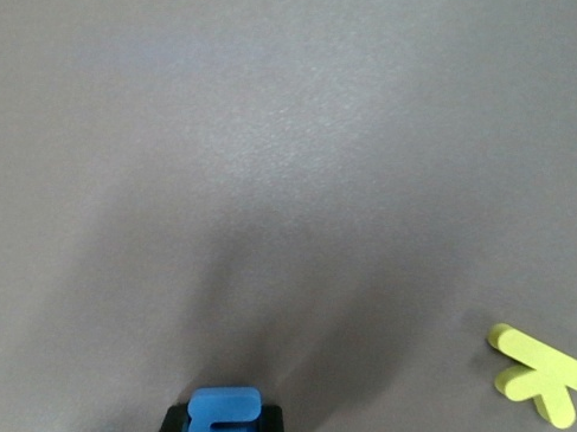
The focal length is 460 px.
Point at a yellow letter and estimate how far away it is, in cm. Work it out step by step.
Position in the image: (543, 375)
Edge pixels: (517, 400), (550, 345)
Apparent size = sqrt((550 - 517)**2 + (400 - 345)**2) = 64 px
Physical size ~ 2.0 cm
Distance from the camera = focal length * physical size / apparent size = 460 * 2.0 / 64 = 14.4 cm
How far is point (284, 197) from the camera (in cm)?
14.8
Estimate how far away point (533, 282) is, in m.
0.146
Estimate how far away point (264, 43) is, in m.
0.143
